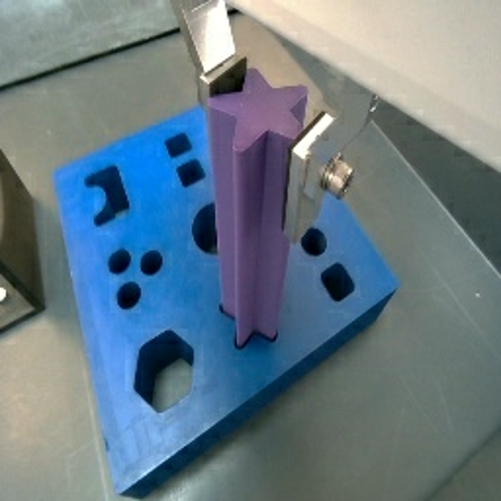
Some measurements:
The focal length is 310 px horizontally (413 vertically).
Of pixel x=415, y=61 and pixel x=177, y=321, pixel x=177, y=321 is lower.
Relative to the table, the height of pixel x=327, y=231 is 5 centimetres.
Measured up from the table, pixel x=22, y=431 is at 0 centimetres.
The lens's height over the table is 26 centimetres.
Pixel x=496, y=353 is 0 centimetres above the table.
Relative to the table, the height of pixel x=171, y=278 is 5 centimetres.
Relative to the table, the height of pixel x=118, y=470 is 5 centimetres.
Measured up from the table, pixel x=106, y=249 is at 5 centimetres.
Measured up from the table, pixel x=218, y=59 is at 19 centimetres.
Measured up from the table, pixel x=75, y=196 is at 5 centimetres.
